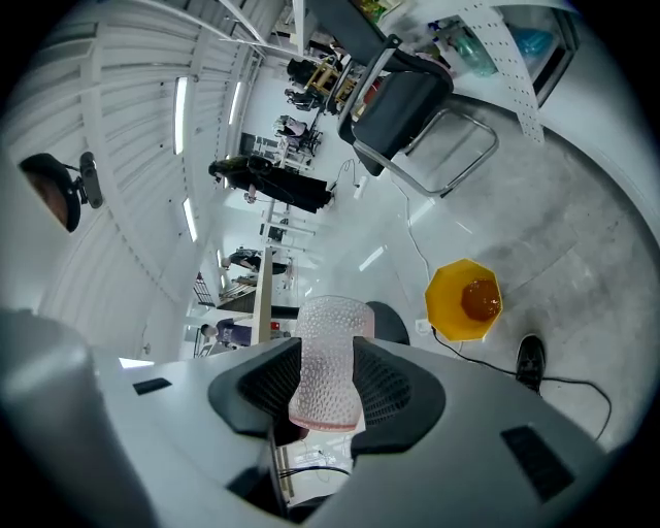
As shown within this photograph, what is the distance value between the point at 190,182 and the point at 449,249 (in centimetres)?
478.8

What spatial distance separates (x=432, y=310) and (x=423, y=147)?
1011mm

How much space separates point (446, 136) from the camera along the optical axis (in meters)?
0.64

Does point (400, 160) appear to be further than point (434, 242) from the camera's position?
Yes

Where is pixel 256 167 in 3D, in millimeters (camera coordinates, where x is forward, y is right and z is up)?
(1495, -781, 1024)

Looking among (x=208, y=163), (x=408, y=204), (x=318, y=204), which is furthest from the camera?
(x=208, y=163)

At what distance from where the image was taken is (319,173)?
2905mm

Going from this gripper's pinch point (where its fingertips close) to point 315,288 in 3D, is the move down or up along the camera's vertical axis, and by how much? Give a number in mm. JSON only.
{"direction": "down", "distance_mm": 342}

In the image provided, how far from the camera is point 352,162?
1681mm

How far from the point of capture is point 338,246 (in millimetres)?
1688

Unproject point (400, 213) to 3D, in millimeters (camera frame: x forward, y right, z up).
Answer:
(940, 480, 300)

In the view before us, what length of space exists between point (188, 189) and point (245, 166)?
9.576 feet

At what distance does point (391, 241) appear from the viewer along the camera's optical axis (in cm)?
99.0

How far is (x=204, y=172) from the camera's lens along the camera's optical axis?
11.449 ft

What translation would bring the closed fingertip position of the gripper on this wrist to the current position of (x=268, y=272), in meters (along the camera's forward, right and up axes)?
(0.310, -0.154, 0.017)

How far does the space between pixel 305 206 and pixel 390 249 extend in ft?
4.36

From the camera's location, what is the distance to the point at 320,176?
278.8 cm

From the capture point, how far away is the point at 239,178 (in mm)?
1570

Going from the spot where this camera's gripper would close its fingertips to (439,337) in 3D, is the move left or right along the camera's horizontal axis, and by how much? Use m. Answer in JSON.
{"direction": "right", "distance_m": 0.510}

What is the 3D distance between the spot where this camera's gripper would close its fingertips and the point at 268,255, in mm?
429

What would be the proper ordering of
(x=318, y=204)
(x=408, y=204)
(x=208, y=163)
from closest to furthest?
1. (x=408, y=204)
2. (x=318, y=204)
3. (x=208, y=163)

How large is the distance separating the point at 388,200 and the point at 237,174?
5.447 ft

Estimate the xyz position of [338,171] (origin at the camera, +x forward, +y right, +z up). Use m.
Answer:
(2.013, 0.166, 1.237)

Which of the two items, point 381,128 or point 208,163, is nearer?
point 381,128

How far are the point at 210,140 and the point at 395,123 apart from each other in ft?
17.17

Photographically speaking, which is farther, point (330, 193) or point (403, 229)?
point (330, 193)

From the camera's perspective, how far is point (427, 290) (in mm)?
441
